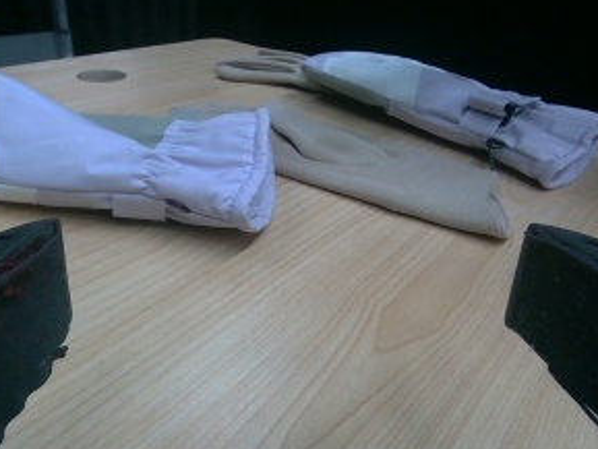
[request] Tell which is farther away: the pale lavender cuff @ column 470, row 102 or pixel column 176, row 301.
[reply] the pale lavender cuff @ column 470, row 102
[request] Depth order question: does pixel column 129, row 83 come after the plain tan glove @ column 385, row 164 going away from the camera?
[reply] yes
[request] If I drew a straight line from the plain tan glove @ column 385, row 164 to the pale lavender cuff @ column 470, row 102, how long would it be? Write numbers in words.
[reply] four inches
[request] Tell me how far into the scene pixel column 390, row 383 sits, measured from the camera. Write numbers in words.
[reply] six inches
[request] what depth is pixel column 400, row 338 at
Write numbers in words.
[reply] seven inches
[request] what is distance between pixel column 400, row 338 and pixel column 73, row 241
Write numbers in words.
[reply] six inches
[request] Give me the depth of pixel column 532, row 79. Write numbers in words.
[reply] twenty inches
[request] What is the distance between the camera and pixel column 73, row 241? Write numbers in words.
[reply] eight inches
